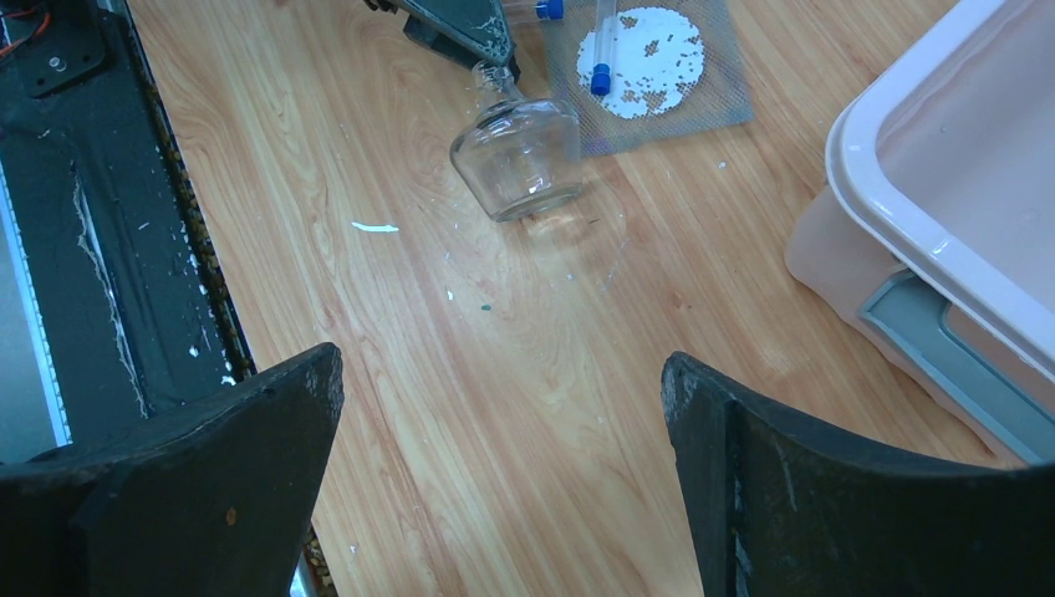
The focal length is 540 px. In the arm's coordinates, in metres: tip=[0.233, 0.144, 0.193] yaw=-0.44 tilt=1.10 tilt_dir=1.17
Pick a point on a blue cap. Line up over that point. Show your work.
Blue cap: pixel (602, 75)
Where the gripper would land: (539, 390)
Error right in the picture ≈ 0.046 m
Error up in the picture ≈ 0.201 m
Picture right, in the arm's axes = (cos(yaw), sin(yaw)) = (cos(-0.44), sin(-0.44)) = (0.905, -0.426)
Picture up, in the arm's axes = (-sin(yaw), cos(yaw)) = (0.426, 0.905)
Move = error right × picture right + error up × picture up = 0.046 × (0.905, -0.426) + 0.201 × (0.426, 0.905) = (0.127, 0.162) m
New position = tip + move = (0.233, 0.144) + (0.127, 0.162) = (0.360, 0.306) m
Distance to move = √(0.127² + 0.162²) = 0.206 m
Lined up to begin with (within 0.02 m)? 0.206 ≥ 0.02, so no
